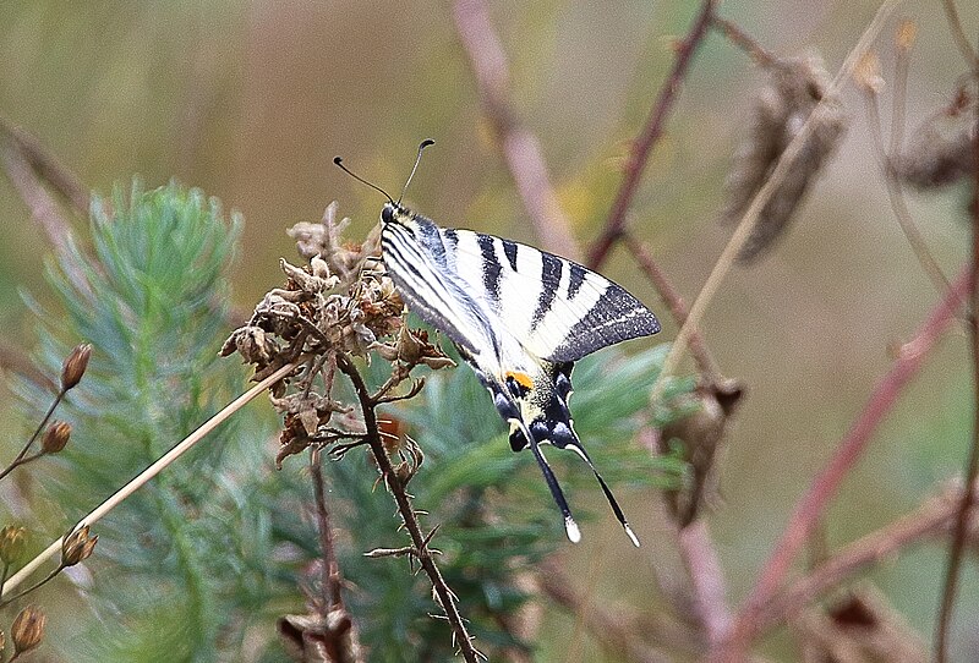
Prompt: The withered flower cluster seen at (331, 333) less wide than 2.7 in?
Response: yes

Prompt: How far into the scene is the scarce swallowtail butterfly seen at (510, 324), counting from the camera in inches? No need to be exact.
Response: approx. 9 in

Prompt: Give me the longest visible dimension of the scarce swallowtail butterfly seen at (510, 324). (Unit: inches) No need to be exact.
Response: approx. 3 in

